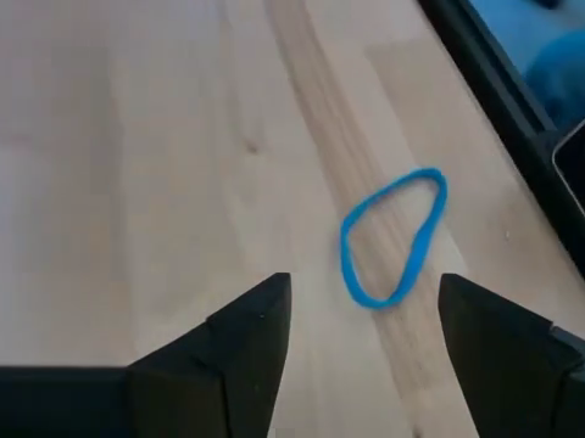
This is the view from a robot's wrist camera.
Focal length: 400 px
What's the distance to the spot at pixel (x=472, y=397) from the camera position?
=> roughly 83 millimeters
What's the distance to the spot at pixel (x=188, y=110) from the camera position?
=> roughly 217 millimeters
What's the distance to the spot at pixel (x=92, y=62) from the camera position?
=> roughly 238 millimeters
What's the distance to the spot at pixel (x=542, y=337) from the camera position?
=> roughly 65 millimeters
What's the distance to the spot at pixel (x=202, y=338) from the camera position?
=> roughly 68 millimeters
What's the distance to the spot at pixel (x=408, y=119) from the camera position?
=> roughly 206 millimeters
